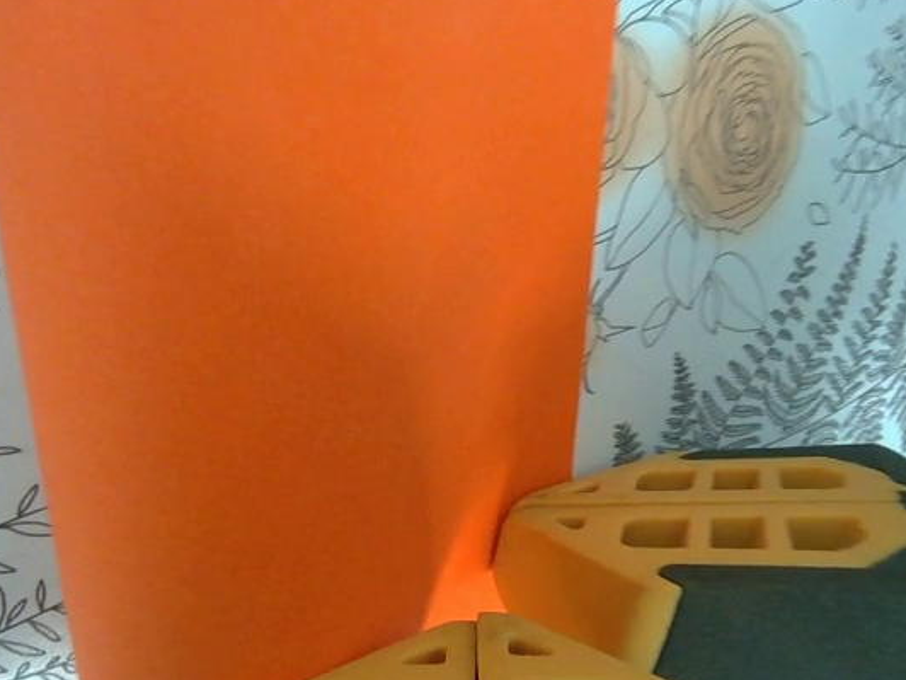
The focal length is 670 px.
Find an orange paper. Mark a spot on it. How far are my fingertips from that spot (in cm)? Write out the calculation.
Where the fingertips would meet: pixel (476, 650), depth ≈ 9.3 cm
Orange paper: pixel (297, 213), depth ≈ 8.3 cm
Forward = object depth - fingertip depth = 8.3 - 9.3 = -1.0 cm
Right of the fingertips ≈ -2.2 cm
Down from the fingertips ≈ -5.8 cm
Total distance = √(forward² + right² + down²) = √((-1.0)² + (-2.2)² + (-5.8)²) = 6.3 cm
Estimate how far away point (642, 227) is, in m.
0.121
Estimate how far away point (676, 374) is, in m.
0.139
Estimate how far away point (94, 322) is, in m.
0.074
